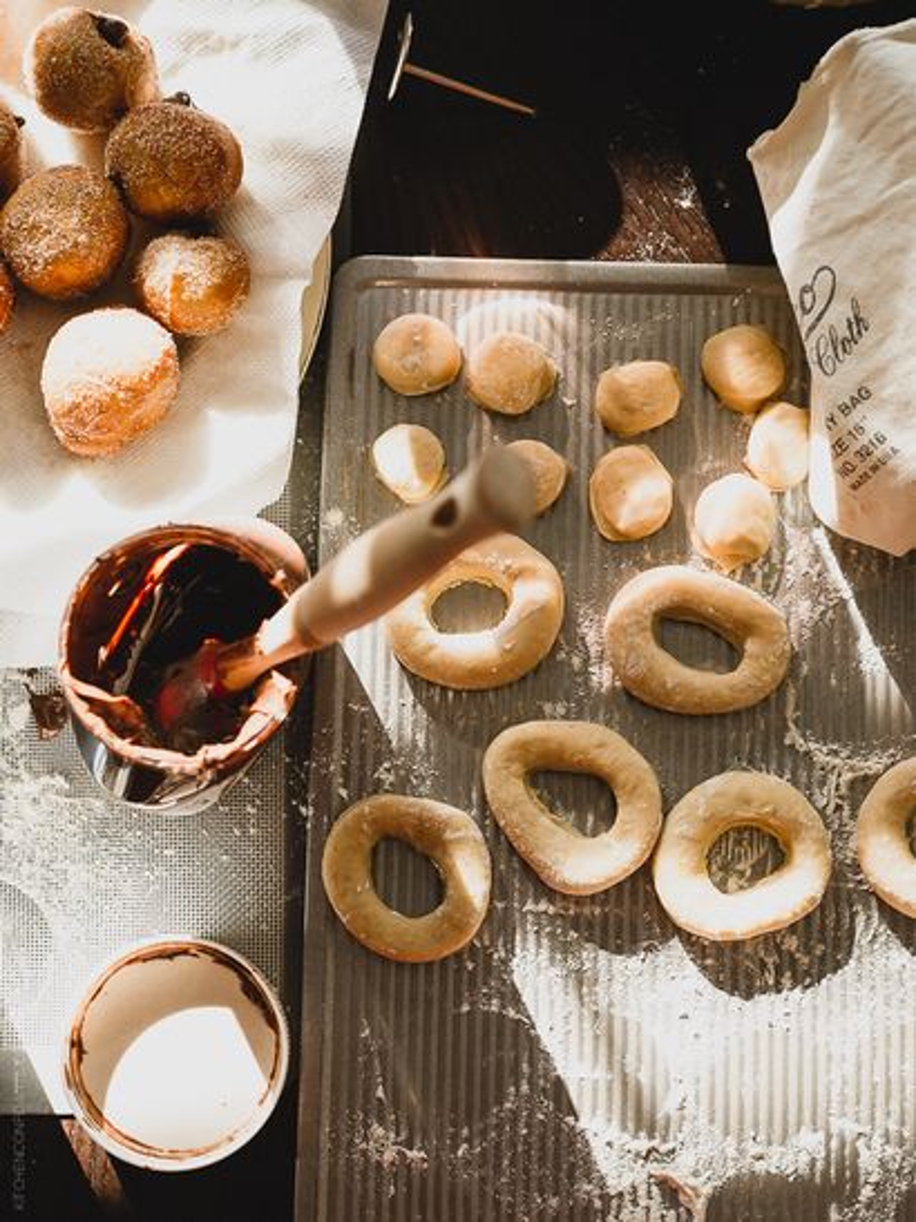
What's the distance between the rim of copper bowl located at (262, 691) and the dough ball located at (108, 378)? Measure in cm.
14 centimeters
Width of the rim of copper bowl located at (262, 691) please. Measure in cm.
10 centimeters
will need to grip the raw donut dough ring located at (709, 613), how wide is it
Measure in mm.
80 millimeters
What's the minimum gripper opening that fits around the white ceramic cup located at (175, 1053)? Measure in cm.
9 centimeters
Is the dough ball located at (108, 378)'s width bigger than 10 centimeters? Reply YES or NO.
NO
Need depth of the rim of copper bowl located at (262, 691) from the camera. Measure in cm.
88 centimeters
